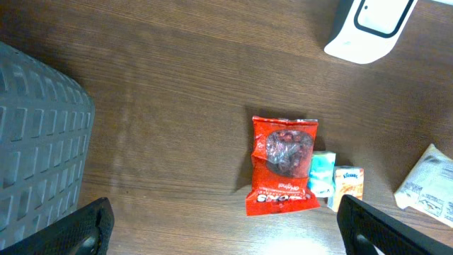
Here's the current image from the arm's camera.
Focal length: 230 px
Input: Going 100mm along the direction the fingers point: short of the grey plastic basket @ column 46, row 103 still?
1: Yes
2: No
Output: 1
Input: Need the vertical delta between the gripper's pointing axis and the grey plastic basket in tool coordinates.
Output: Up: 2mm.
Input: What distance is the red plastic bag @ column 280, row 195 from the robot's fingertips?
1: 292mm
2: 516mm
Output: 1
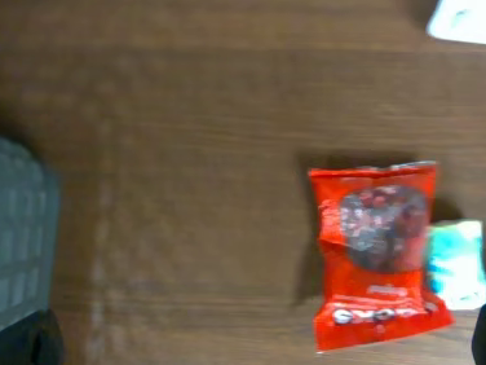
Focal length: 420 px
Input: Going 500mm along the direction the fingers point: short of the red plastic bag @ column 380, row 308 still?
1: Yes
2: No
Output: 2
